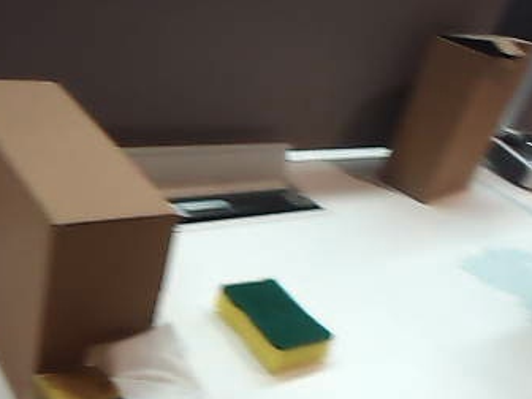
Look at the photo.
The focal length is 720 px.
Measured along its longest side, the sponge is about 109 millimeters.
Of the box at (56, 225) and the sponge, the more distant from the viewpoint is the sponge.
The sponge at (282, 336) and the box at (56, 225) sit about 281 millimeters from each other.
